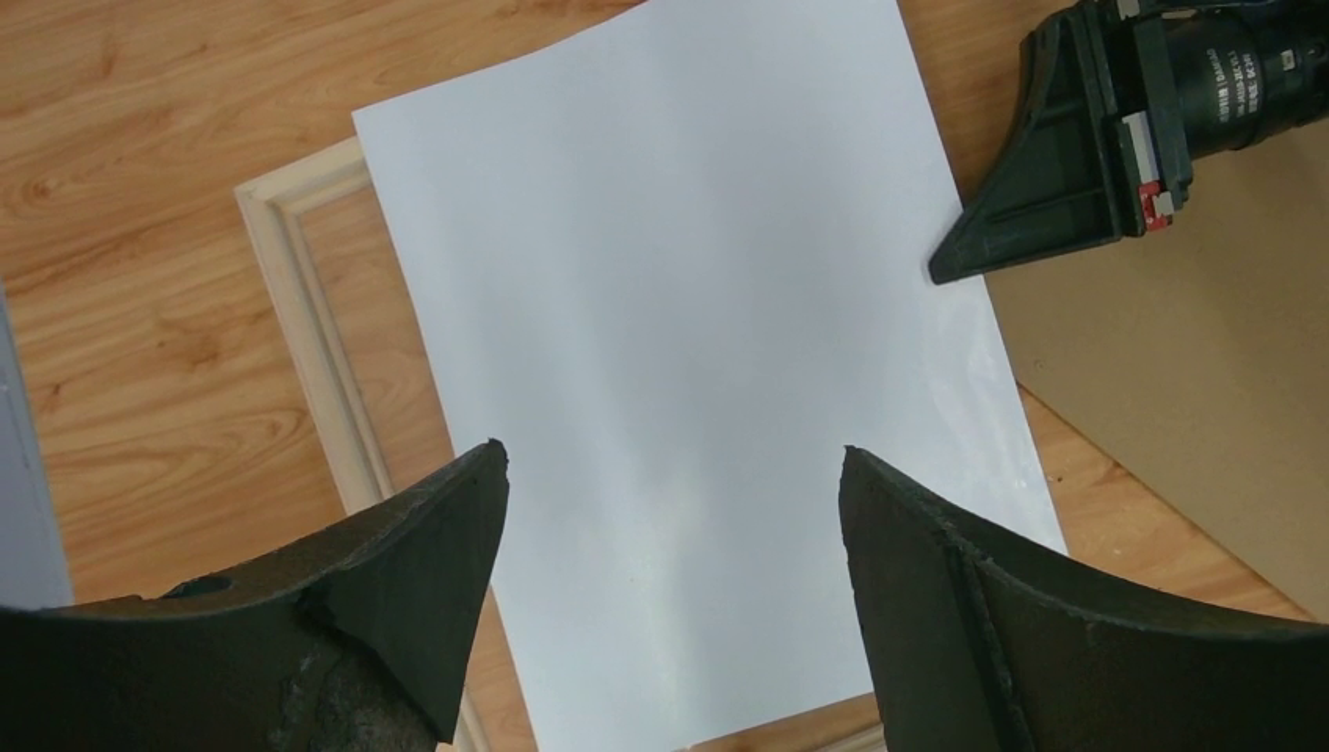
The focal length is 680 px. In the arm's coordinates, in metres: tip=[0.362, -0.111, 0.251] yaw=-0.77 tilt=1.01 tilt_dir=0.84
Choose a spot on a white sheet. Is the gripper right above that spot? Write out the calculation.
White sheet: at (671, 204)
Spot straight below the gripper: (695, 464)
Error right in the image ≈ -0.013 m
Error up in the image ≈ 0.139 m
Image right, in the arm's axes = (cos(yaw), sin(yaw)) = (cos(-0.77), sin(-0.77)) = (0.718, -0.696)
Image up, in the arm's axes = (-sin(yaw), cos(yaw)) = (0.696, 0.718)
Move = error right × image right + error up × image up = -0.013 × (0.718, -0.696) + 0.139 × (0.696, 0.718) = (0.087, 0.109) m
Target = tip + move = (0.362, -0.111) + (0.087, 0.109) = (0.449, -0.002) m
Length of the move = √(0.087² + 0.109²) = 0.139 m
Lined up (within 0.02 m)? 0.139 ≥ 0.02, so no
